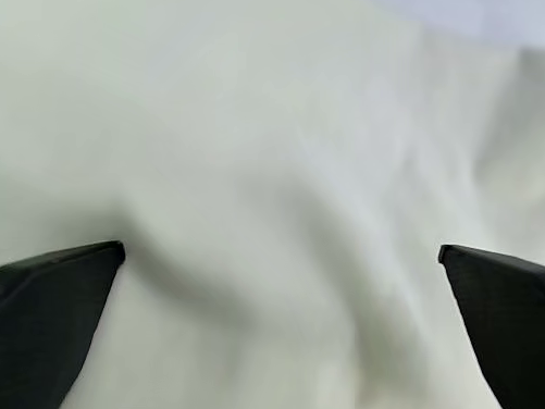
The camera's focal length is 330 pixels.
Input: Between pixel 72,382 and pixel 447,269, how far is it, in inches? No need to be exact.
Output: 4 in
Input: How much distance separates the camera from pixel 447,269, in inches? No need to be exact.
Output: 4 in
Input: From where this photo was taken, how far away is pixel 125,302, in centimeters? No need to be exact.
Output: 9 cm
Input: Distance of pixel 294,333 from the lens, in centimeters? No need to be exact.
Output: 10 cm
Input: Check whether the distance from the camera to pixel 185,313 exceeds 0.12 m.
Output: no
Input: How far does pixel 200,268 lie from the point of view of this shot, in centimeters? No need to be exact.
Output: 10 cm
